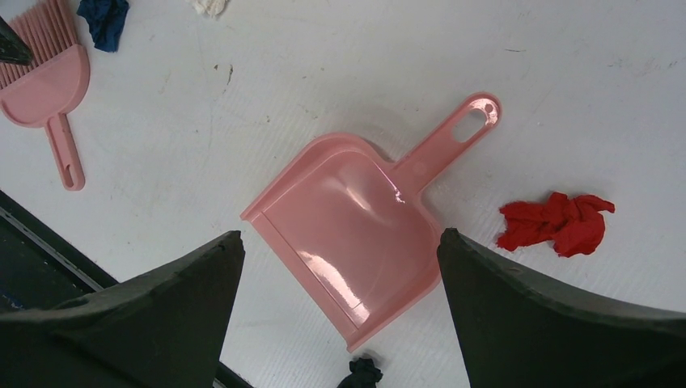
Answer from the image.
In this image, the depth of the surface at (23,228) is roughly 38.3cm.
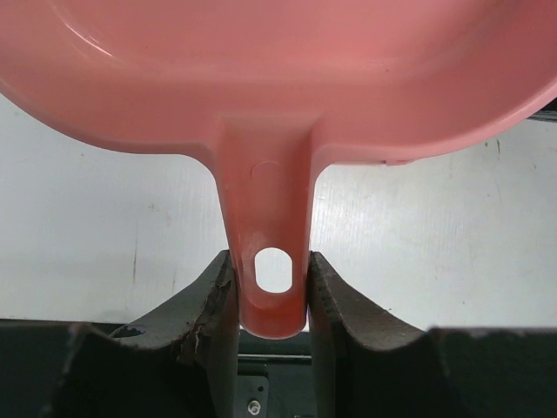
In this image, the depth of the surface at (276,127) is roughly 9.8cm.
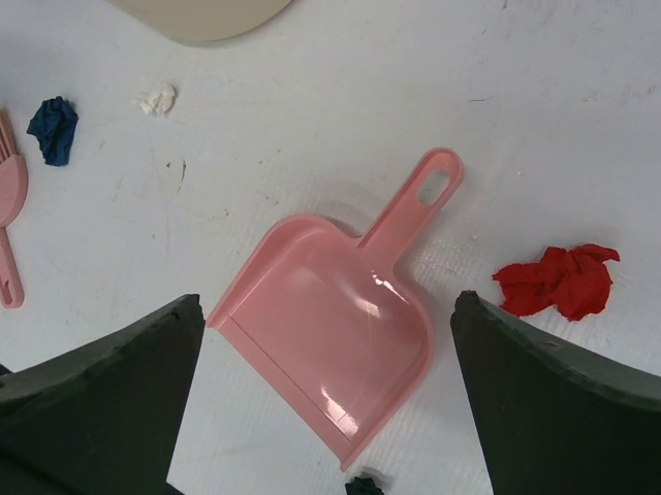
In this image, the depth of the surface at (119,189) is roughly 38.4cm.
